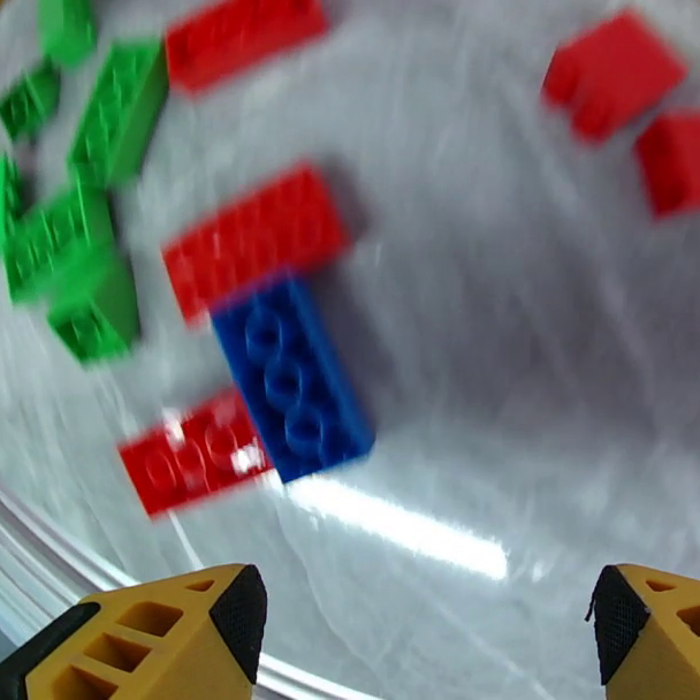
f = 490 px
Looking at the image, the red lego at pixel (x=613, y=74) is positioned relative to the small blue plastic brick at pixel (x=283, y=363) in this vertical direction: up.
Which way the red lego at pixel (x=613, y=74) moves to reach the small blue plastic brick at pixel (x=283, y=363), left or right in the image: left.
